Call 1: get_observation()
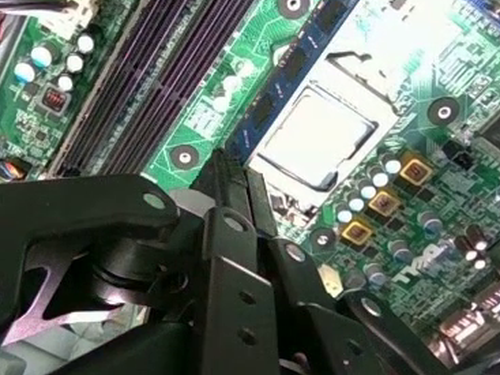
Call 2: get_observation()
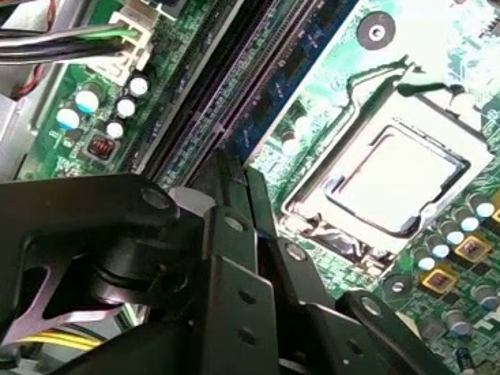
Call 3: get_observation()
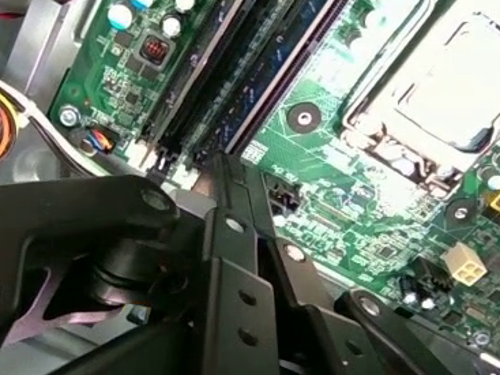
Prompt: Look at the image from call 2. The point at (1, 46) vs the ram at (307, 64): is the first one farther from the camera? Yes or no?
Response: No.

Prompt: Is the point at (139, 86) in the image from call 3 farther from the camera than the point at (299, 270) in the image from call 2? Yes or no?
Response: Yes.

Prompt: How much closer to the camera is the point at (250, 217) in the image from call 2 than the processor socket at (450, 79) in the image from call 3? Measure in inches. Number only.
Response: 1.9

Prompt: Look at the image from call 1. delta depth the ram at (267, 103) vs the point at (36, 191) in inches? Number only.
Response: 4.8

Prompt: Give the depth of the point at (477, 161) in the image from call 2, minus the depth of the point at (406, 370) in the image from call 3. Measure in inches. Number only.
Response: 3.6

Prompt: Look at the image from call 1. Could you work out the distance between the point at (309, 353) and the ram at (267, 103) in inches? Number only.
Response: 5.3

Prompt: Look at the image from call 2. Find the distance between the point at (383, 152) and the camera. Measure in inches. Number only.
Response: 7.7

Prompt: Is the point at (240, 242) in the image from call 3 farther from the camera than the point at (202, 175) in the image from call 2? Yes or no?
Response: No.

